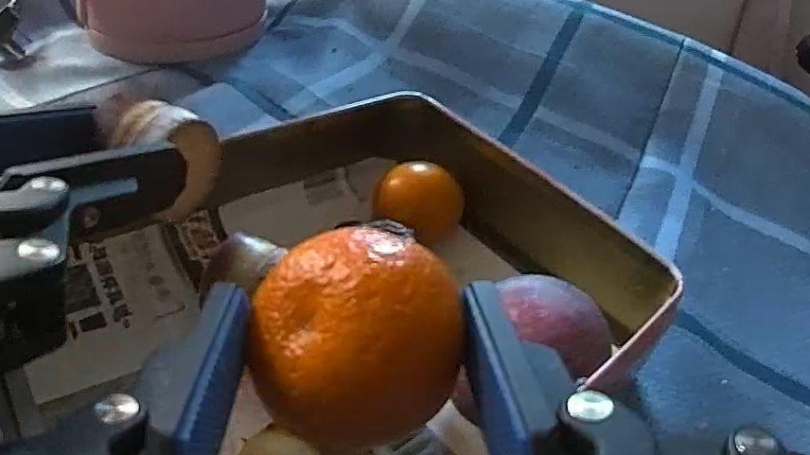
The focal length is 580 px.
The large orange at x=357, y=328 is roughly 4 cm across.
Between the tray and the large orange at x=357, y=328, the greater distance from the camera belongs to the tray.
